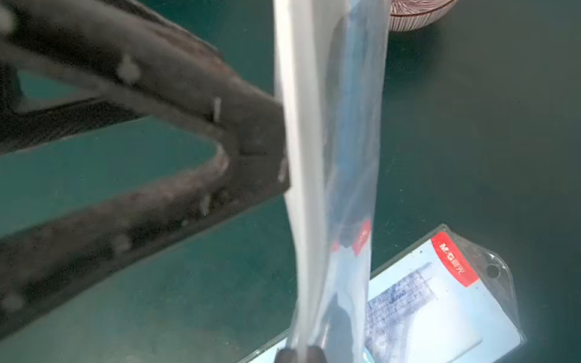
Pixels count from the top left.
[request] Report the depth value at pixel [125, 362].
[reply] Pixel [125, 362] is at a depth of 12.0in.
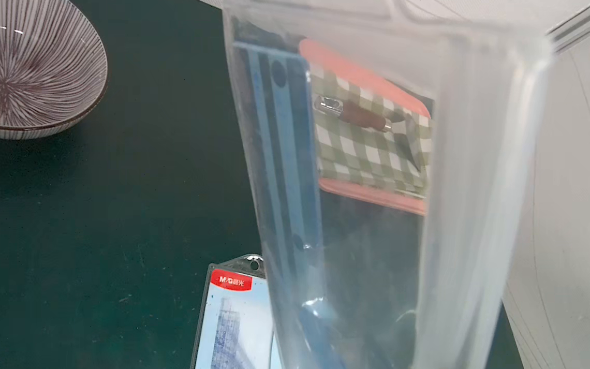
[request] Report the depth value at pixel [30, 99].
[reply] Pixel [30, 99] is at a depth of 10.5in.
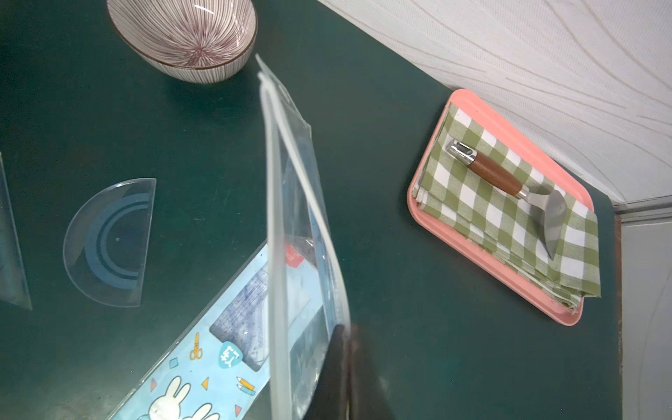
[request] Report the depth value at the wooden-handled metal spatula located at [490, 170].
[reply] The wooden-handled metal spatula located at [490, 170] is at a depth of 12.8in.
